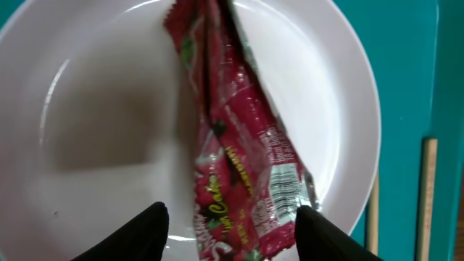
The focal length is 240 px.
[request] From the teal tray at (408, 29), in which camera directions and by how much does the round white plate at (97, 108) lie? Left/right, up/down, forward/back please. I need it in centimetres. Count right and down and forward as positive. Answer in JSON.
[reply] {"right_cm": -17.6, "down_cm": 5.5, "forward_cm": -4.3}
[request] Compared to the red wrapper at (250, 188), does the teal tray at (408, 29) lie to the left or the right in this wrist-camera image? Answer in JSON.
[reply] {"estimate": "right"}
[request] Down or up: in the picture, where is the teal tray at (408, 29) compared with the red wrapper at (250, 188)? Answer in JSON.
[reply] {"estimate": "up"}
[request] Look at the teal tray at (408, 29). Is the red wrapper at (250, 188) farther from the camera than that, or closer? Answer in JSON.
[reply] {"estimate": "closer"}
